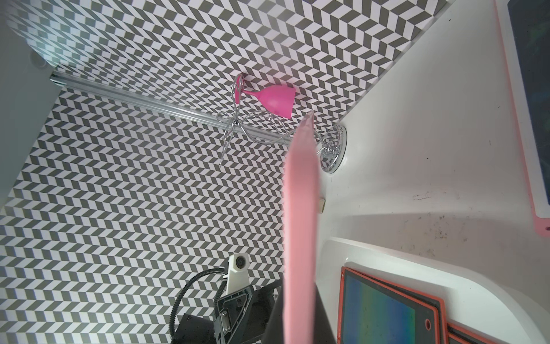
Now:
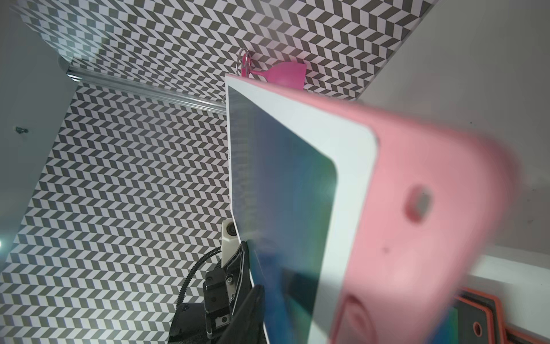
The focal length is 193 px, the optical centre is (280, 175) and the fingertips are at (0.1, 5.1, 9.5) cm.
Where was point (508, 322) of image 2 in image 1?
[449, 318]
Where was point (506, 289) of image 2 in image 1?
[449, 292]
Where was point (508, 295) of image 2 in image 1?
[450, 297]
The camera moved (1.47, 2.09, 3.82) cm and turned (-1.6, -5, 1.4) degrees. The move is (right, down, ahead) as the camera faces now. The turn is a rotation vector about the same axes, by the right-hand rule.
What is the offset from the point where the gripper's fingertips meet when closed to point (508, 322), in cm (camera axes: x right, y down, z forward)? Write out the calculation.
Match in image 1: (449, 318)
Lens distortion: small
With the camera's turn undone = (449, 318) rotated by (1.6, 5, -1.4) degrees = (481, 317)
Disparity in x = 481 - 508 = -27 px
Pixels from centre = 481 - 280 = 201 px
Depth = (focal length × move right - pixels from centre × move ahead) / disparity = (193 × 1.47 - 201 × 3.82) / (-27) = (283.71 - 767.82) / (-27) = -484.11 / (-27) = 17.9 cm
Right of the camera ≈ 21.3 cm
Down from the camera ≈ 12.8 cm
Offset = (right, down, depth) - fingertips = (21.3, 12.8, 17.9) - (0.1, 5.1, 9.5) = (21.2, 7.7, 8.4) cm
If I closed now, would that point be between the fingertips? no
